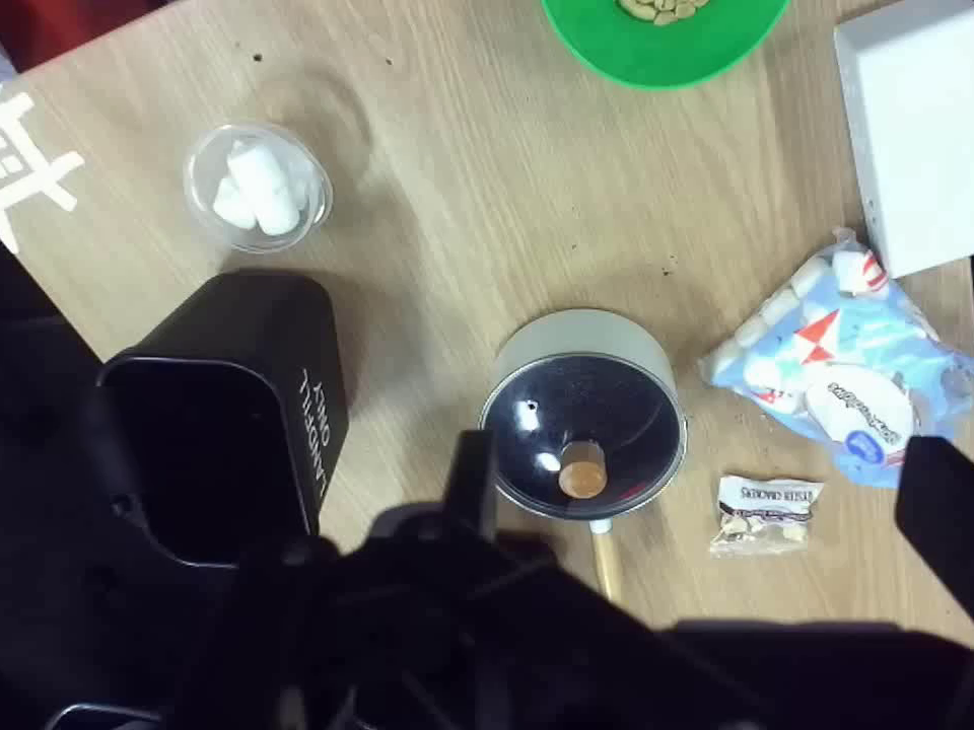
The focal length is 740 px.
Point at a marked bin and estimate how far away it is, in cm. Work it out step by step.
Position in the image: (270, 323)
Edges: (99, 437), (346, 403)
Apparent span = √((346 − 99)² + (437 − 403)²) = 249 px
Physical span ≈ 18.8 cm
Distance = focal length × physical span ÷ apparent span = 740 × 18.8 ÷ 249 = 55.9 cm
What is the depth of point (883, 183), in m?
0.518
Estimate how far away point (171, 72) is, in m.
0.538
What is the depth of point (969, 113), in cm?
49.1
